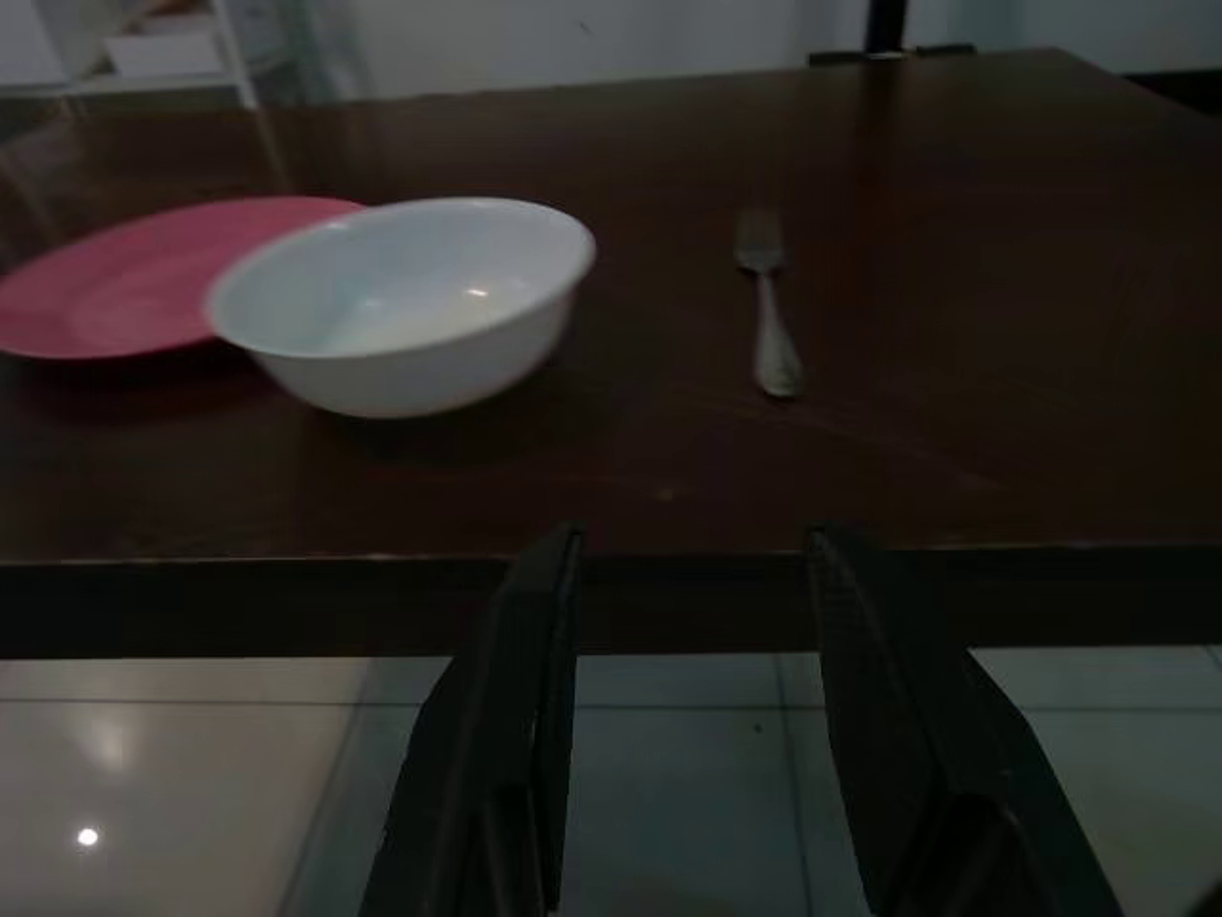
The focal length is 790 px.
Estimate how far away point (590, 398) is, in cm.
31.5
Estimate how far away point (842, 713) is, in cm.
9.0
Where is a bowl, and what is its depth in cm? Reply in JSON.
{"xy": [400, 298], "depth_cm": 36.2}
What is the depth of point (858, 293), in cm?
37.7
